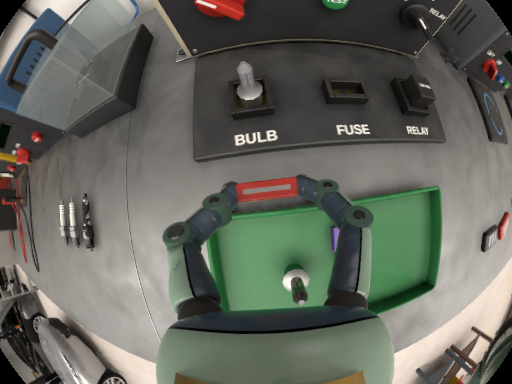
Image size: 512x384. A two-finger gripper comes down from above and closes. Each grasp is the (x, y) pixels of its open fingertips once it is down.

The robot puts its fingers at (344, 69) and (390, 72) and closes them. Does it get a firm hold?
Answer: No

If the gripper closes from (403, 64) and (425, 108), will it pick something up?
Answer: No

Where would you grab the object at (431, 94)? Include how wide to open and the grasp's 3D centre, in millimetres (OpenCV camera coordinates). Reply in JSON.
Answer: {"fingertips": [[404, 75], [424, 124]], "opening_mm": 63, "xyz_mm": [179, -105, 127]}

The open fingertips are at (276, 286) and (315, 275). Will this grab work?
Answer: Yes

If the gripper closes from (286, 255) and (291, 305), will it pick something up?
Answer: Yes

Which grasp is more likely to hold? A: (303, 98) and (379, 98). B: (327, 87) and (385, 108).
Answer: A

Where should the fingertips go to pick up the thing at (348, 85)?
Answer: [[337, 75], [350, 114]]

